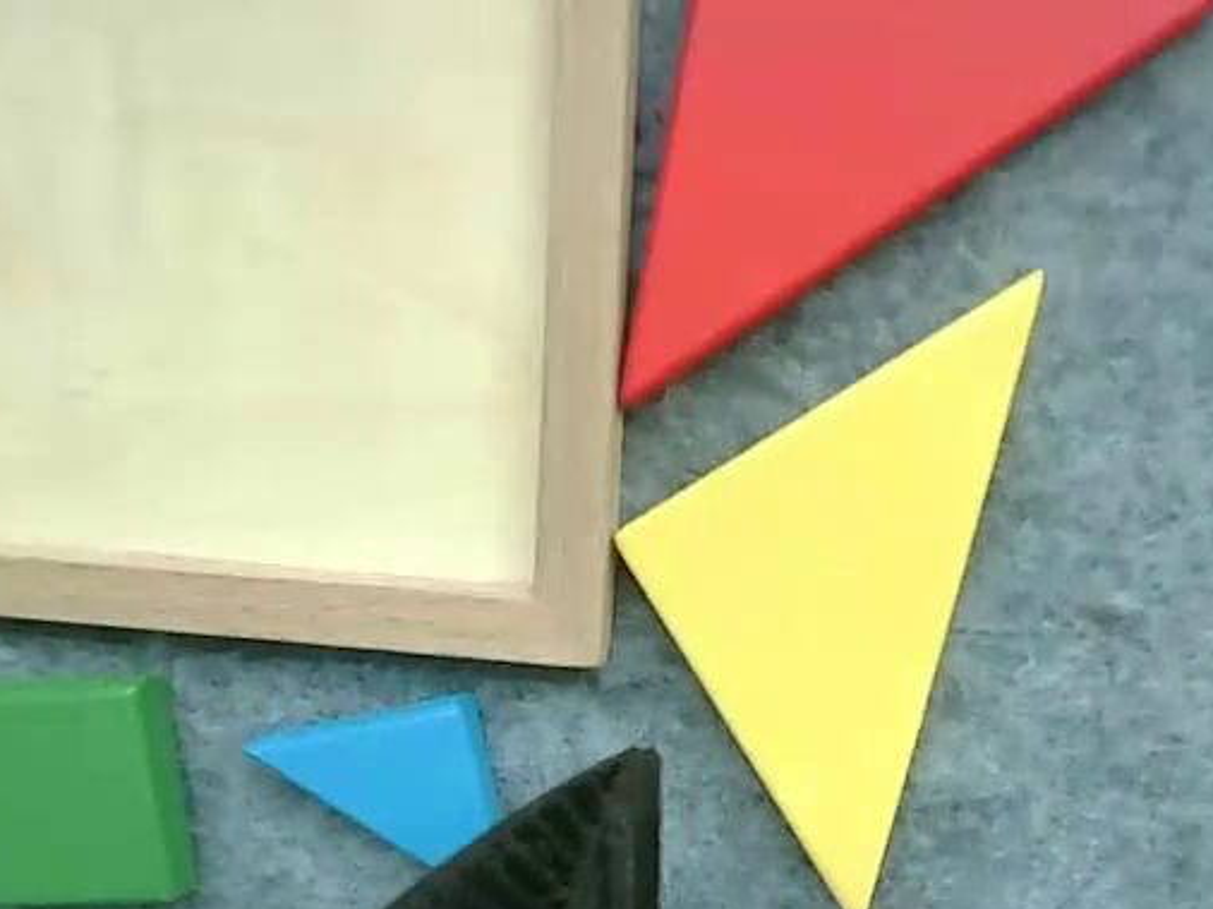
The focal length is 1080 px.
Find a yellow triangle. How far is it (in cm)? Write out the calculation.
Location: (833, 576)
Edges: (646, 511), (957, 598)
Size in the image = sqrt((957 - 646)**2 + (598 - 511)**2) = 323 px
Real size ~ 4.5 cm
Depth = focal length * real size / size in the image = 1080 * 4.5 / 323 = 15.0 cm
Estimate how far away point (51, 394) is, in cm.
16.0
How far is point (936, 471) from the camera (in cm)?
14.6
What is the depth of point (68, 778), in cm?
16.3
